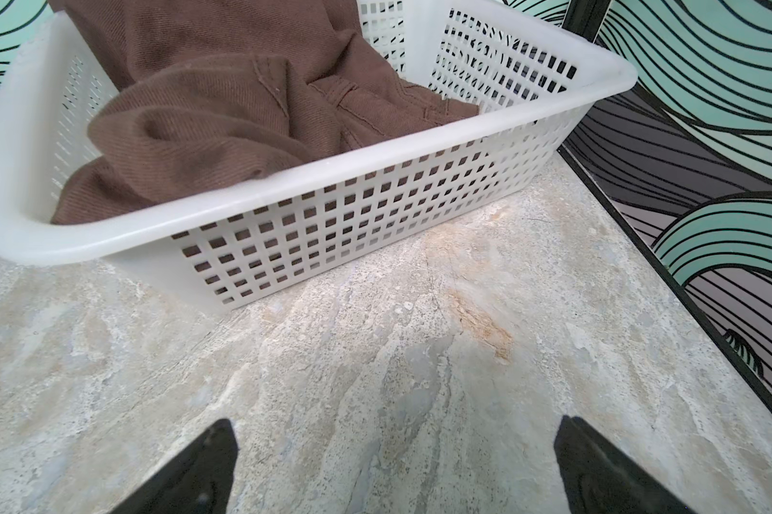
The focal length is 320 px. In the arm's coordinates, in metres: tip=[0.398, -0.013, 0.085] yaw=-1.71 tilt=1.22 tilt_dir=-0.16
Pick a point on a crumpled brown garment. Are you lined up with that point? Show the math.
Crumpled brown garment: at (221, 97)
Going straight down, the gripper lands at: (378, 491)
Gap right in the image ~ -0.086 m
Gap up in the image ~ 0.130 m
Image right, in the arm's axes = (cos(yaw), sin(yaw)) = (cos(-1.71), sin(-1.71)) = (-0.139, -0.990)
Image up, in the arm's axes = (-sin(yaw), cos(yaw)) = (0.990, -0.139)
Move = gap right * image right + gap up * image up = -0.086 * (-0.139, -0.990) + 0.130 * (0.990, -0.139) = (0.141, 0.067) m
New position = tip + move = (0.398, -0.013) + (0.141, 0.067) = (0.539, 0.054) m
Length of the move = sqrt(0.141**2 + 0.067**2) = 0.156 m
Lined up (within 0.02 m)? 0.156 >= 0.02, so no
